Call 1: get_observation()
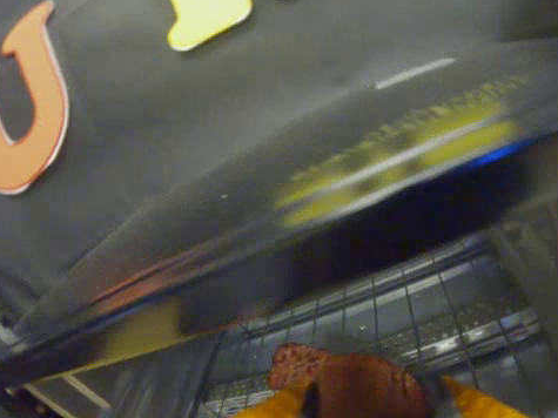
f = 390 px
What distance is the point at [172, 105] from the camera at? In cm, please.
45.7 cm.
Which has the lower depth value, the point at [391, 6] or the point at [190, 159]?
The point at [391, 6].
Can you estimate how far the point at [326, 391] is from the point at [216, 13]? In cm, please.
47.7 cm.
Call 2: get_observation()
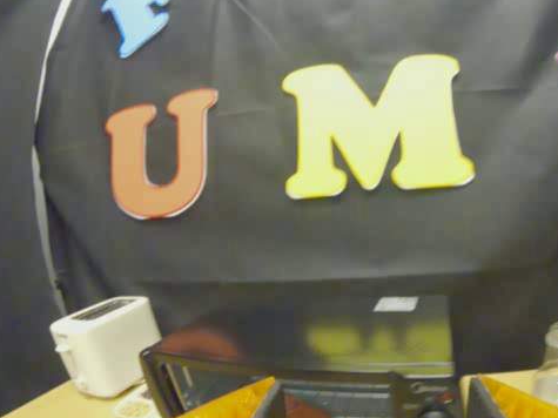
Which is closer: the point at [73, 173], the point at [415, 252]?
The point at [415, 252].
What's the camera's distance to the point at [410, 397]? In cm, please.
26.7 cm.
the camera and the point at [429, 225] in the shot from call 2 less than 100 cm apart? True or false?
True.
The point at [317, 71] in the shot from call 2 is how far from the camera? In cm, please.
74.1 cm.
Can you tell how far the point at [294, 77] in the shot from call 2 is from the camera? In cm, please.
75.5 cm.
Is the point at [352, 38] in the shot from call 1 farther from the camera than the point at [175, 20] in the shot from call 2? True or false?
False.
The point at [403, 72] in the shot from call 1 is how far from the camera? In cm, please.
41.2 cm.
